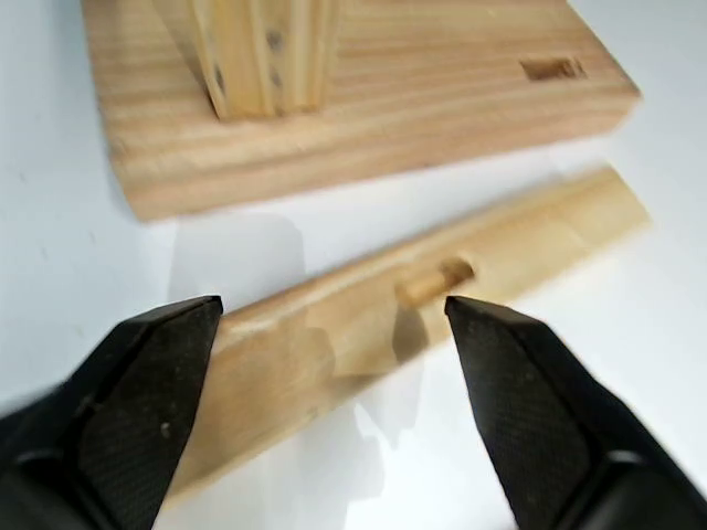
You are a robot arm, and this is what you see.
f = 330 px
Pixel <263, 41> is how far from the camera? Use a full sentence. Pixel <263, 41> appears at a camera distance of 4.2 inches.
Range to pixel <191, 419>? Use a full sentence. The depth of pixel <191, 419> is 3.3 inches.
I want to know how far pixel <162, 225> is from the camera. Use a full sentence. Looking through the camera, pixel <162, 225> is about 5.1 inches away.
